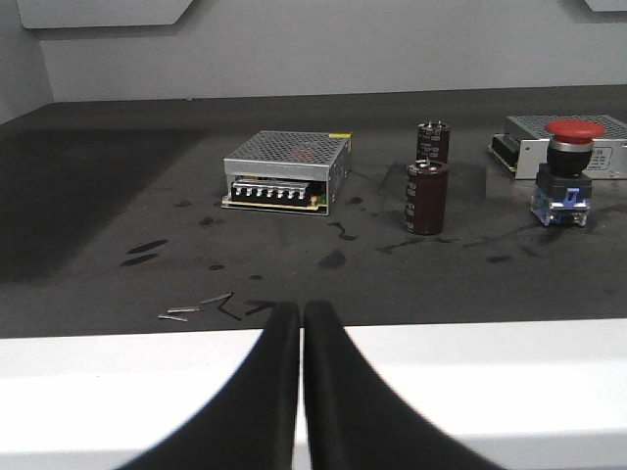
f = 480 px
- How far is the spot at pixel (458,252) from me, looking through this camera? Reply in plain English.
- The distance from the camera to the spot at pixel (458,252) comes out to 0.346 m.
- At what distance from the camera does the spot at pixel (254,182) appear? Reply in plain English.
- Measured from the camera, the spot at pixel (254,182) is 0.427 m away.
- Compute the depth of the spot at pixel (417,312) in camera coordinates. Reply in plain English.
- In camera coordinates, the spot at pixel (417,312) has a depth of 0.283 m.
- Are the camera and the spot at pixel (125,169) more than 1 m apart? Write 1 for yes and 0 for no.
- 0
- Give me the depth of the spot at pixel (268,211). Reply in plain English.
- From the viewpoint of this photo, the spot at pixel (268,211) is 0.421 m away.
